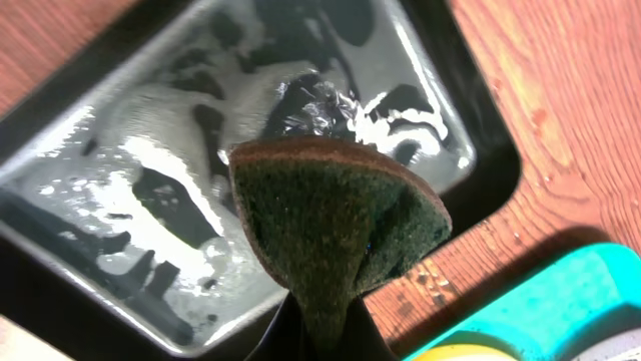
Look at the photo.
(1) Looking at this photo, what's the depth of the surface at column 235, row 74 in centimetres?
Solution: 17.5
(2) Looking at this photo, what's the depth of the surface at column 232, row 302 in centimetres?
Solution: 23.0
(3) Looking at this photo, what's the depth of the surface at column 153, row 115 in centimetres?
Solution: 17.7
(4) Looking at this photo, what's the depth of the surface at column 207, row 275 in centimetres?
Solution: 21.9
(5) Looking at this photo, what's the depth of the surface at column 501, row 263 in centimetres?
Solution: 25.2
(6) Looking at this photo, what's the depth of the surface at column 326, row 71 in centimetres?
Solution: 17.9
(7) what depth is the surface at column 132, row 198 at
[centimetres]
Solution: 19.4
